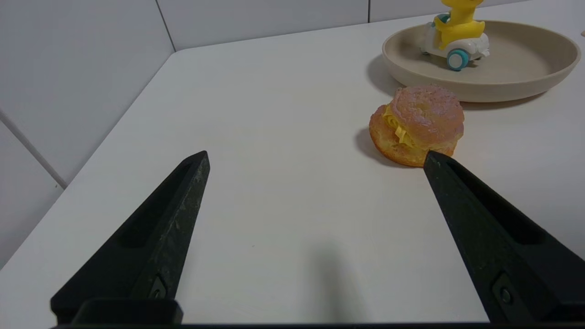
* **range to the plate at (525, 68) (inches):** 14.6
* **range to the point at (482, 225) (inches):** 3.5
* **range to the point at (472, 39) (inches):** 14.6
